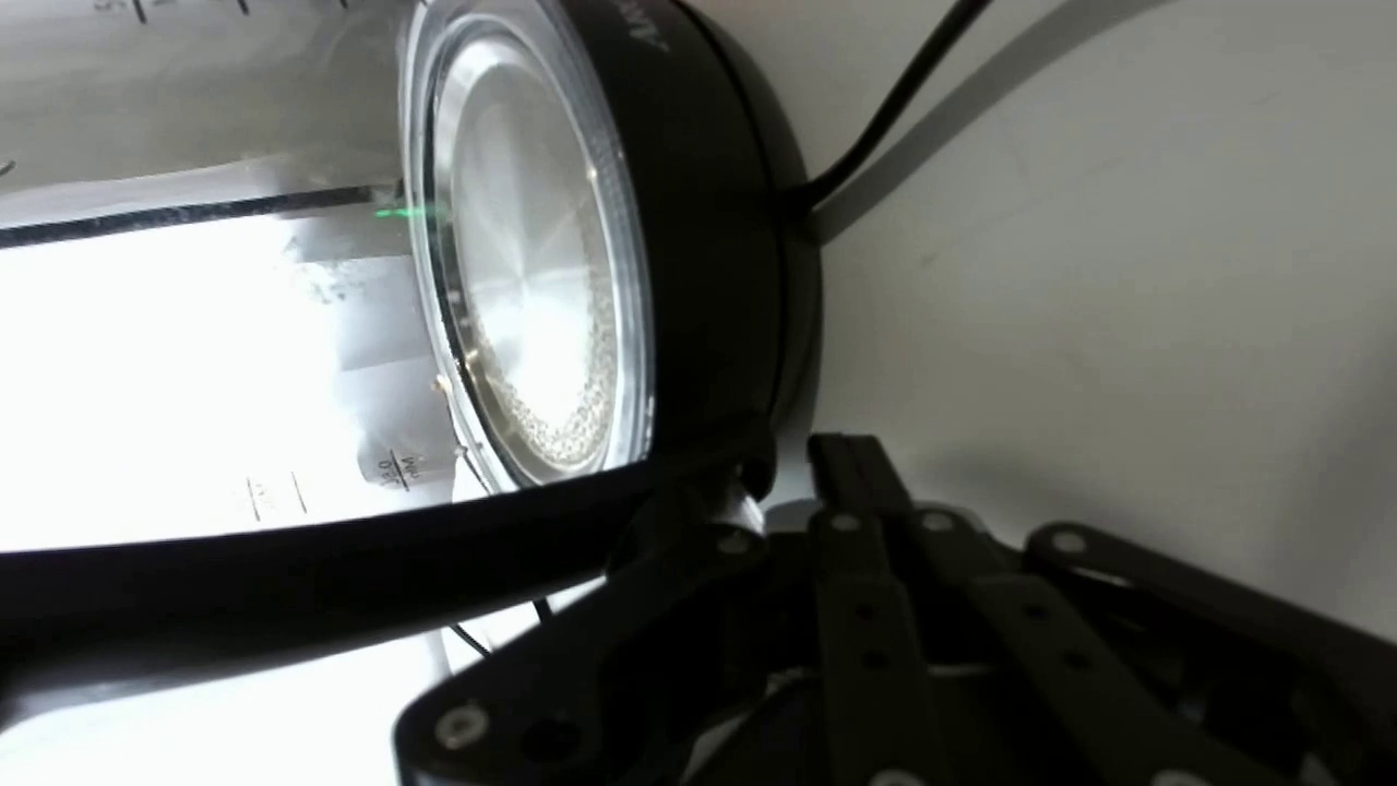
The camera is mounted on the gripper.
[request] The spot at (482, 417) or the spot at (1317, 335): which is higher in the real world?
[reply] The spot at (482, 417)
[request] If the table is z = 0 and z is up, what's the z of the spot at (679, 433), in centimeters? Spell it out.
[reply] Five centimetres
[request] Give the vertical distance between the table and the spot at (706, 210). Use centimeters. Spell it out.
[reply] Four centimetres
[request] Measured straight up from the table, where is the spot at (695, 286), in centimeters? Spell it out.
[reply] Four centimetres
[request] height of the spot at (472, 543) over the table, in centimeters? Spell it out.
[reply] Ten centimetres
